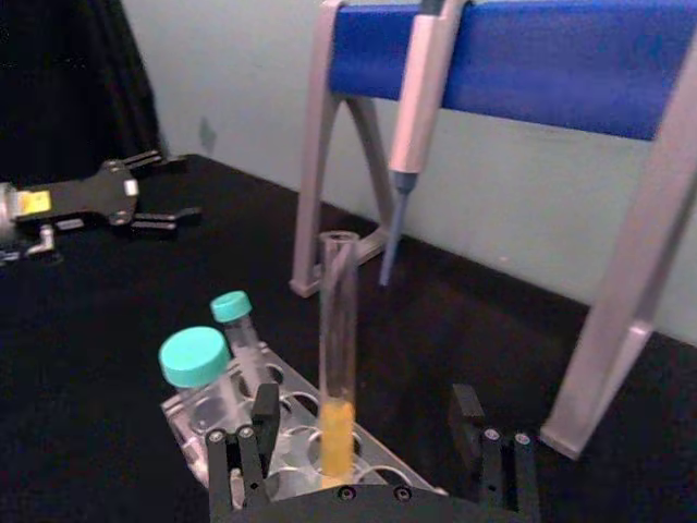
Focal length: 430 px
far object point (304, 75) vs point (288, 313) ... Point (304, 75).
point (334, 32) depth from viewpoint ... 14.2in.
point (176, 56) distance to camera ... 30.7in.
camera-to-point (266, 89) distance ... 25.4in.
